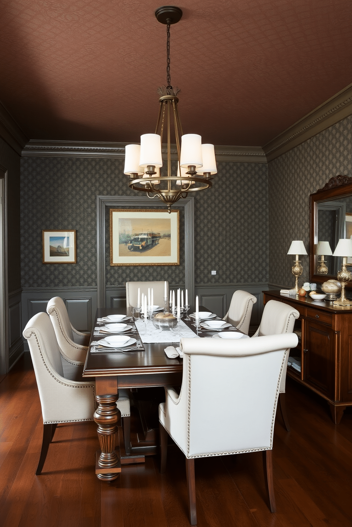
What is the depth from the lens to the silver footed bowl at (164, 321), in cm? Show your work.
Opposite edges: (152, 321), (177, 321)
Physical size across the view ≈ 19.1 cm
Size in the image = 177 − 152 = 25 px
Focal length ≈ 400 px
Distance = focal length × physical size ÷ size in the image = 400 × 19.1 ÷ 25 = 305.6 cm
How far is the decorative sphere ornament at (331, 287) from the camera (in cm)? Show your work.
Opposite edges: (321, 286), (341, 286)
Physical size across the view ≈ 19.5 cm
Size in the image = 341 − 321 = 20 px
Distance = focal length × physical size ÷ size in the image = 400 × 19.5 ÷ 20 = 390.0 cm
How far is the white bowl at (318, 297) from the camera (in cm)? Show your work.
Opposite edges: (309, 295), (325, 296)
Physical size across the view ≈ 16.0 cm
Size in the image = √((325 − 309)² + (296 − 295)²) = 16 px
Distance = focal length × physical size ÷ size in the image = 400 × 16.0 ÷ 16 = 400.0 cm
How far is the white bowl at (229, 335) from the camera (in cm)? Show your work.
Opposite edges: (217, 334), (244, 334)
Physical size across the view ≈ 17.3 cm
Size in the image = 244 − 217 = 27 px
Distance = focal length × physical size ÷ size in the image = 400 × 17.3 ÷ 27 = 256.3 cm
